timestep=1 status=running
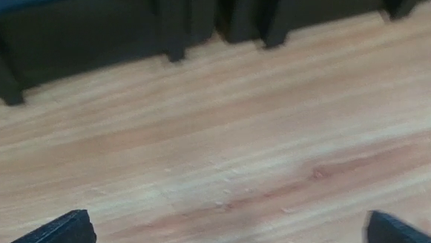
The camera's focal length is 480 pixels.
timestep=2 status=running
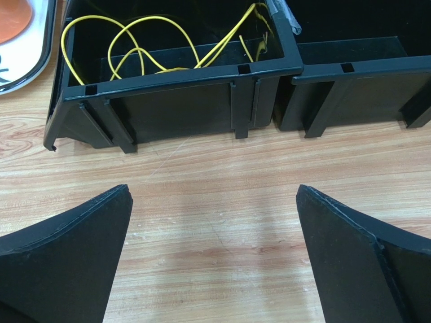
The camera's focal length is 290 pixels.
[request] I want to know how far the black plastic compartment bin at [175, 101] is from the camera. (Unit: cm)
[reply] About 18.3cm from the camera.
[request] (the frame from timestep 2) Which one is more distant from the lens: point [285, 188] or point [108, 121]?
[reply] Probably point [285, 188].
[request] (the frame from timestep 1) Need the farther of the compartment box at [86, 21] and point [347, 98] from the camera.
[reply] It's point [347, 98].
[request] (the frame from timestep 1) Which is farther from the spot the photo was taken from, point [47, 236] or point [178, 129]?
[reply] I think point [178, 129].
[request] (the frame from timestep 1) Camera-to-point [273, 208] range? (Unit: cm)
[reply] It's roughly 25.5cm from the lens.
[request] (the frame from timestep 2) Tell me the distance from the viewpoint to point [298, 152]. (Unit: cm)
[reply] Estimated at 23.9cm.
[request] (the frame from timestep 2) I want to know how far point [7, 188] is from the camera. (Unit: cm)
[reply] 22.4cm from the camera.
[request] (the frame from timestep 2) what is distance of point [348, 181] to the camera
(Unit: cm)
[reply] Somewhere near 22.8cm.
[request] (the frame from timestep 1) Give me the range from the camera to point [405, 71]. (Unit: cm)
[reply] Around 30.2cm.
